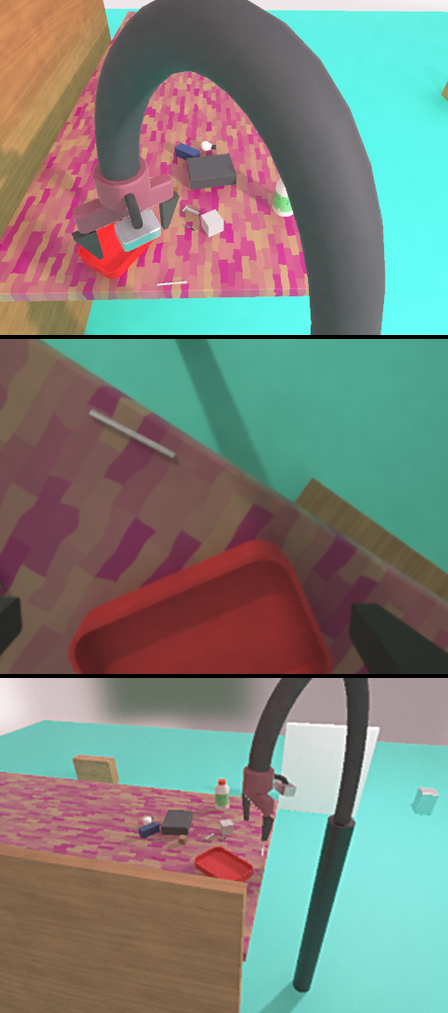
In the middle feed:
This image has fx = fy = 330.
The driver bit is positioned to the gripper's left.
In the tool frame, the tray is offset from the fingertips by 0 centimetres to the right, 7 centimetres down and 10 centimetres forward.
To aim directly at the driver bit, the end effector must shift, in its own camera frame, up.
